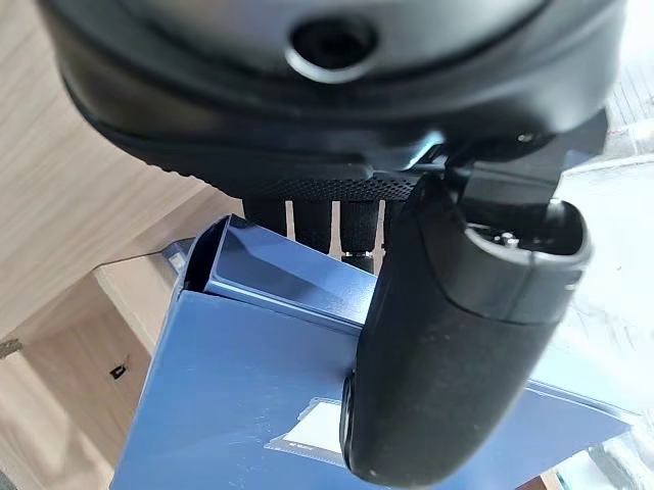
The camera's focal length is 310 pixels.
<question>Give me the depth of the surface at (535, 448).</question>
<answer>Somewhere near 0.158m.</answer>
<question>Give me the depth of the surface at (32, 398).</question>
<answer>Somewhere near 0.491m.</answer>
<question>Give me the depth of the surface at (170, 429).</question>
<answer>Somewhere near 0.116m.</answer>
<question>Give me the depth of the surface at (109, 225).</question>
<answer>Somewhere near 0.295m.</answer>
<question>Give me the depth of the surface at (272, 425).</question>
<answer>Somewhere near 0.118m.</answer>
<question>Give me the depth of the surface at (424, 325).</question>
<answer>Somewhere near 0.060m.</answer>
